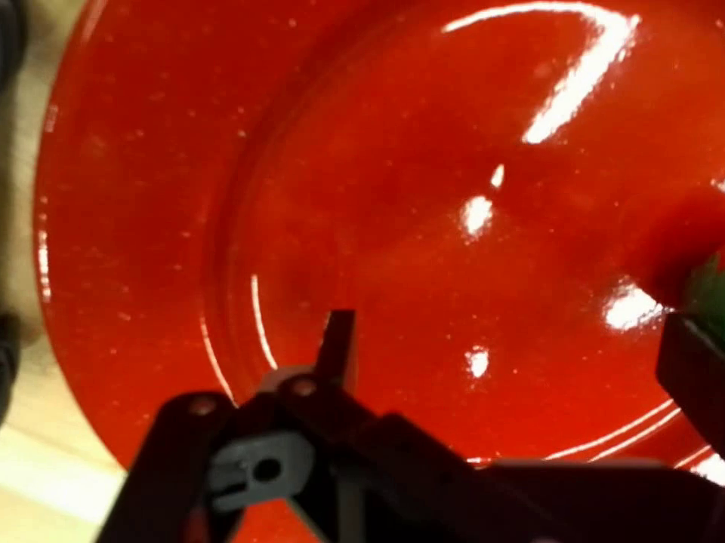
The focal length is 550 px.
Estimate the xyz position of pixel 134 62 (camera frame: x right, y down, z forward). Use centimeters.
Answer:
(-4.6, -4.3, 11.7)

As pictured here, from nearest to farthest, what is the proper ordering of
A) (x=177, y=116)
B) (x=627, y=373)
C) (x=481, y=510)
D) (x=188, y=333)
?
(x=481, y=510) < (x=177, y=116) < (x=188, y=333) < (x=627, y=373)

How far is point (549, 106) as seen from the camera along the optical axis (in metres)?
0.137

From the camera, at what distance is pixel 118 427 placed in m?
0.163

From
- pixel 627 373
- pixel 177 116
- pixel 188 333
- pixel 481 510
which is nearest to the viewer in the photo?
pixel 481 510

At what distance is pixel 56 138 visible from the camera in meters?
0.123

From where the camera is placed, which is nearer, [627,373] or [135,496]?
[135,496]

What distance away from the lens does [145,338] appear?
0.151 metres

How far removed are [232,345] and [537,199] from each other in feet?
0.316

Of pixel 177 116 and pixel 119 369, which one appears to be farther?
pixel 119 369

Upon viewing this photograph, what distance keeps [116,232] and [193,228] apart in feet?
0.056

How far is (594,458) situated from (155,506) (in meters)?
0.168

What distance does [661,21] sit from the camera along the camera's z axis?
12.8 centimetres

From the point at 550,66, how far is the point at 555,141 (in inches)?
0.75

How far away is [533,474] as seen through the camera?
0.089 meters

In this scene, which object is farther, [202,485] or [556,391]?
[556,391]

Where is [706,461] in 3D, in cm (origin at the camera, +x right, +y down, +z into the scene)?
(12.4, 6.8, 19.0)

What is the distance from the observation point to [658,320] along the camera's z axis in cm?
17.2

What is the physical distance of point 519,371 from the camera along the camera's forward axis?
0.181m

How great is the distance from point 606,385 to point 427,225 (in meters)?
0.090

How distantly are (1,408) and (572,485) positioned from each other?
5.43 inches

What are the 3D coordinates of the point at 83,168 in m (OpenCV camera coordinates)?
(-0.061, -0.023, 0.127)

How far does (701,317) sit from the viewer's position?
0.477ft
